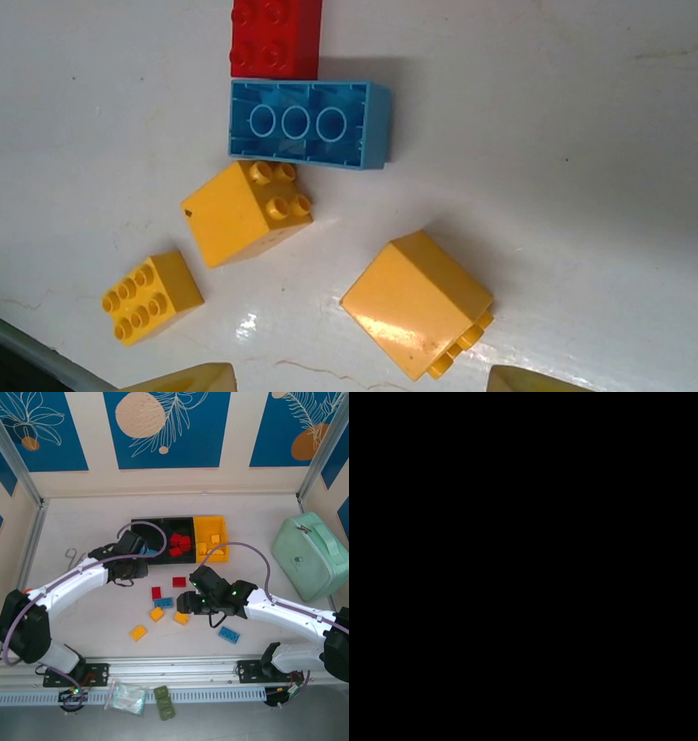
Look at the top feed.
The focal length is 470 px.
**Question:** Gripper needs to go left or right to reach the red brick at (277,13)?
**Answer:** left

**Question:** Gripper needs to go left or right to reach the tilted yellow brick at (418,303)?
**Answer:** right

**Question:** Gripper needs to go left or right to reach the overturned blue brick at (307,122)?
**Answer:** left

**Question:** In the wrist camera, up or down from the end effector centerline, how far is the overturned blue brick at (307,122), in inches? Positive means up.
**Answer:** 0.9

**Question:** Along the line the hand is pointing, how far ahead of the fingertips does the red brick at (277,13) lie, in inches?
**Answer:** 5.1

**Question:** Please estimate how far the overturned blue brick at (307,122) lies ahead of the gripper tips along its pointing axis. Give it in inches.
**Answer:** 4.4

**Question:** How far forward along the gripper's pointing direction does the tilted yellow brick at (418,303) sit relative to the gripper's fingertips, in inches?
**Answer:** 2.3

